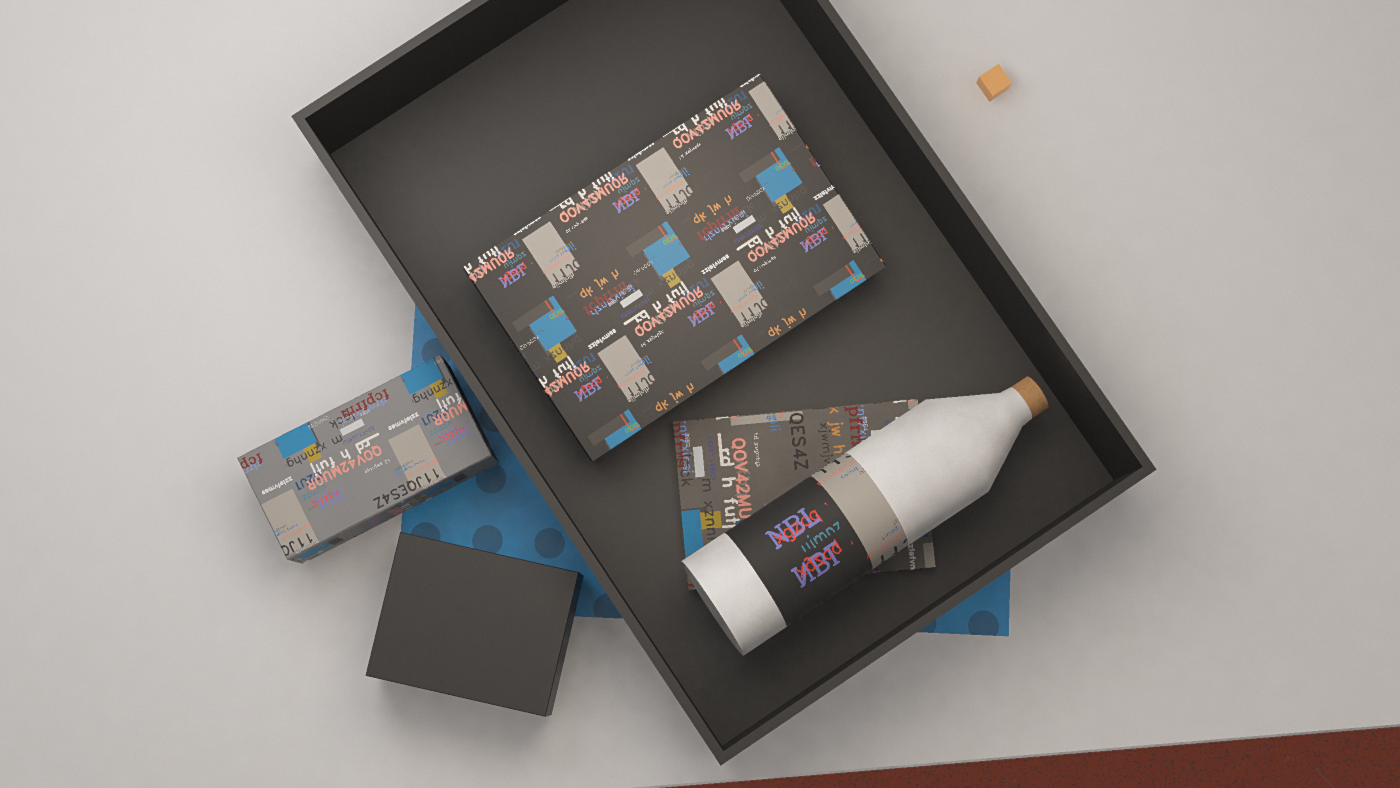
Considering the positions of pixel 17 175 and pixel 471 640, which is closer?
pixel 471 640

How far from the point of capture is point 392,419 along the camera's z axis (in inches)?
66.54

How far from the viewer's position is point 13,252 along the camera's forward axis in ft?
5.833

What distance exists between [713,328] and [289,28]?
44.8 centimetres

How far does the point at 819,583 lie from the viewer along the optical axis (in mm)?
1649

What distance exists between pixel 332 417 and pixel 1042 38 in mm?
667

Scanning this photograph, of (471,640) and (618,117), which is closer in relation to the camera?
(471,640)

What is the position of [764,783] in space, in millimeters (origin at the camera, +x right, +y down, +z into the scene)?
(74, 446, 2459)

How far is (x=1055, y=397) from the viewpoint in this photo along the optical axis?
69.23 inches

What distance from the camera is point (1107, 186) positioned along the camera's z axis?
1.784 meters

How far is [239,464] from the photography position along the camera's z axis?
1.755 m

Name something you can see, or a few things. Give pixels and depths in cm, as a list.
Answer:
- box (368, 460): 168.6 cm

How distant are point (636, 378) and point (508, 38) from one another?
1.049 ft

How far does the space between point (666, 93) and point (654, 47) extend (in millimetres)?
41

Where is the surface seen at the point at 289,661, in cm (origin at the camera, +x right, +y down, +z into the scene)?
(-33.2, 21.6, 173.5)

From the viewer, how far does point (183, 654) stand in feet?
5.695

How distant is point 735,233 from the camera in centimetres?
170.8
